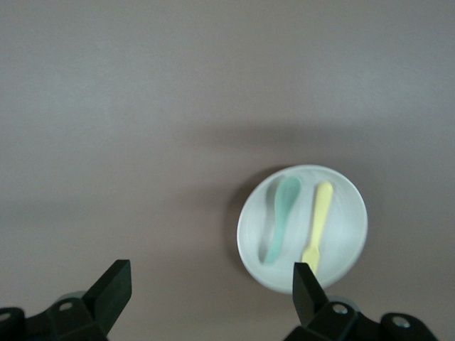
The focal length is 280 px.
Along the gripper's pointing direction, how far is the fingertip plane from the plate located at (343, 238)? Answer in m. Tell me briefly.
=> Something like 0.268 m.
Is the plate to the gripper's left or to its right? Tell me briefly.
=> The answer is right.
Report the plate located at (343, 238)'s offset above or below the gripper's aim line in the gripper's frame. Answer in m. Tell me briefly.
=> Move 0.065 m down.
